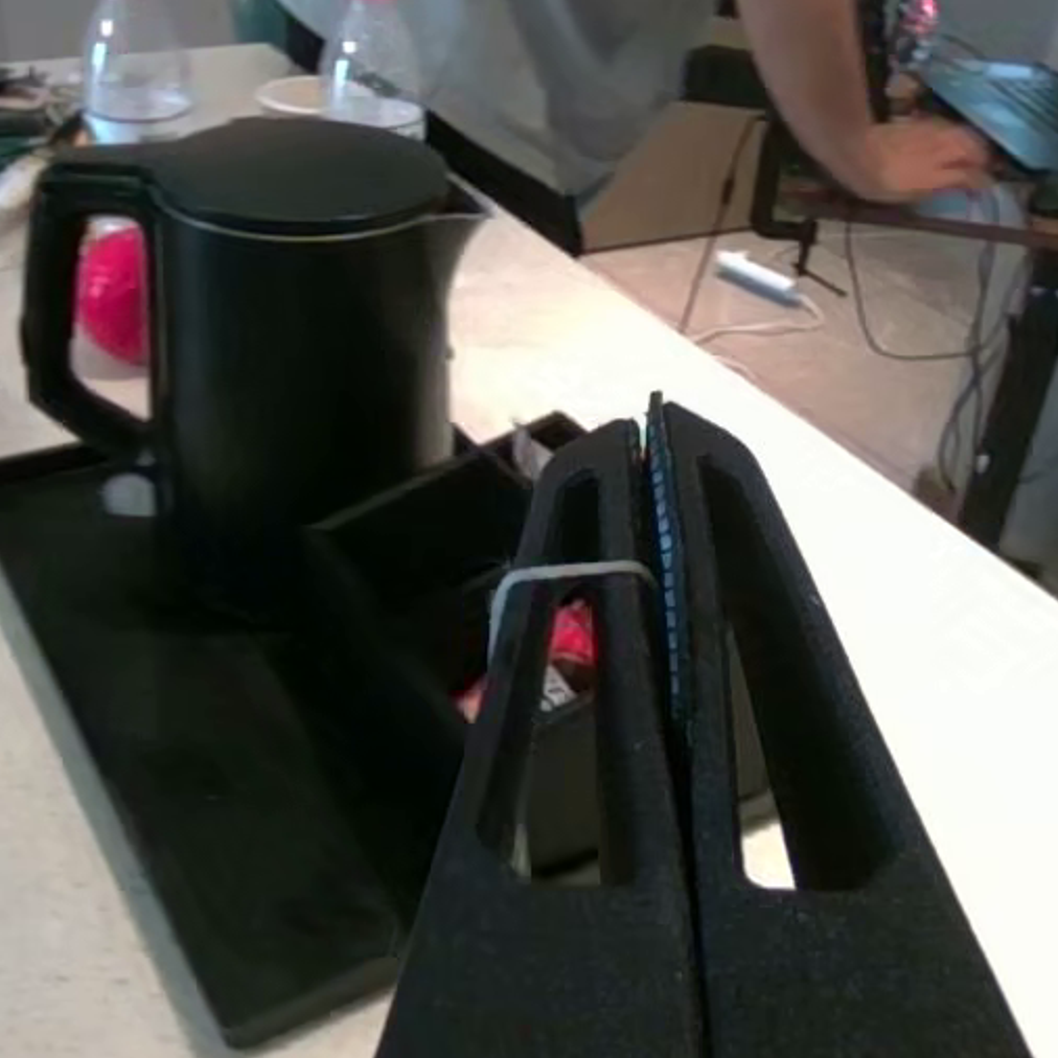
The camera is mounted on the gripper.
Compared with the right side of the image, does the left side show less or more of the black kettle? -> More.
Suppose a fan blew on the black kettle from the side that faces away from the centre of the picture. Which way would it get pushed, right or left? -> Right.
